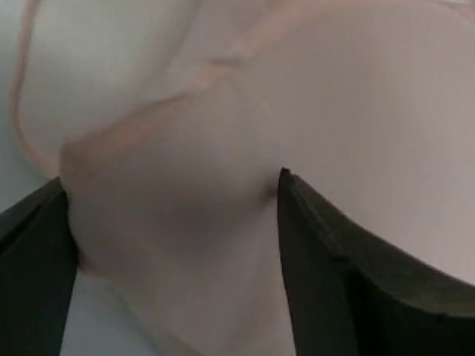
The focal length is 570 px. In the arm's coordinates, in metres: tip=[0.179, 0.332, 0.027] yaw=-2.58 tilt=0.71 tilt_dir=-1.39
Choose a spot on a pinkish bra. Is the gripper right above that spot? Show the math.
Pinkish bra: at (314, 67)
Spot straight below the gripper: (178, 187)
Offset right in the image ≈ 0.033 m
Offset up in the image ≈ 0.030 m
Image right, in the arm's axes = (cos(yaw), sin(yaw)) = (cos(-2.58), sin(-2.58)) = (-0.846, -0.533)
Image up, in the arm's axes = (-sin(yaw), cos(yaw)) = (0.533, -0.846)
Move = offset right * image right + offset up * image up = 0.033 * (-0.846, -0.533) + 0.030 * (0.533, -0.846) = (-0.012, -0.043) m
Target = tip + move = (0.179, 0.332) + (-0.012, -0.043) = (0.167, 0.289) m
Distance to move = sqrt((-0.012)^2 + (-0.043)^2) = 0.045 m
Lined up (within 0.02 m)? 0.045 >= 0.02, so no
